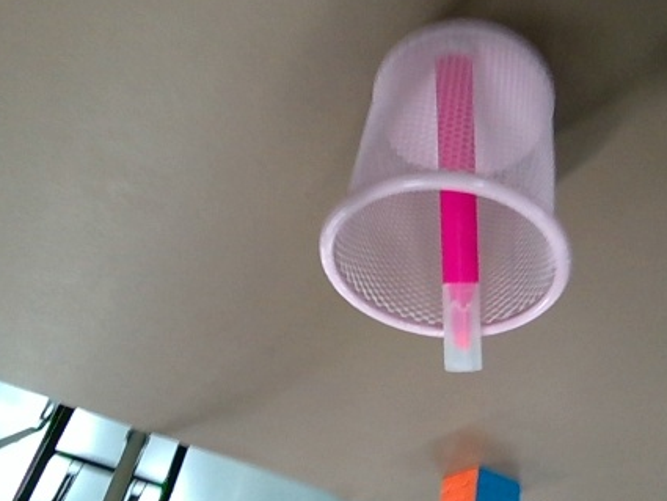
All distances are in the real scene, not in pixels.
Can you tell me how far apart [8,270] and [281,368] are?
214 millimetres

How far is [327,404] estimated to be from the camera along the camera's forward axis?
21.16 inches

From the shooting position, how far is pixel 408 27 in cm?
24.8

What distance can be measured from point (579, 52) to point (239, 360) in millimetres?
358

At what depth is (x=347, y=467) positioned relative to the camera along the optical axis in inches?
25.78

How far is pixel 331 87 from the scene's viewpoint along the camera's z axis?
0.28 meters

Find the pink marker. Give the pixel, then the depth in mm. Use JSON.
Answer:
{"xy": [457, 204], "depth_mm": 227}

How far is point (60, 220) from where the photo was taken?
397 mm

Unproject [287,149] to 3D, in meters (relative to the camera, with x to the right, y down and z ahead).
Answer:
(-0.022, -0.050, 0.312)

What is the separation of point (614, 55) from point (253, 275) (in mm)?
252

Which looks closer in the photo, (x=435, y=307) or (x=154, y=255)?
(x=435, y=307)

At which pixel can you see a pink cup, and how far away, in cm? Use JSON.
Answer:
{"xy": [386, 157], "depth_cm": 20.3}

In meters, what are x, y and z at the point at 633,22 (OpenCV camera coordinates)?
(0.114, -0.086, 0.227)

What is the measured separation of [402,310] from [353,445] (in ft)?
1.28

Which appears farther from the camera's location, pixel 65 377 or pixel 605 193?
pixel 65 377

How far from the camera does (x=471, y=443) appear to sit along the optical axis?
0.55 m

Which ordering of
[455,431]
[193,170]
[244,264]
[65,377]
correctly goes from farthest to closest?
[65,377]
[455,431]
[244,264]
[193,170]

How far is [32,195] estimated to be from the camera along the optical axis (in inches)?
15.04

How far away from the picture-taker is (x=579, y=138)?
27.2 cm
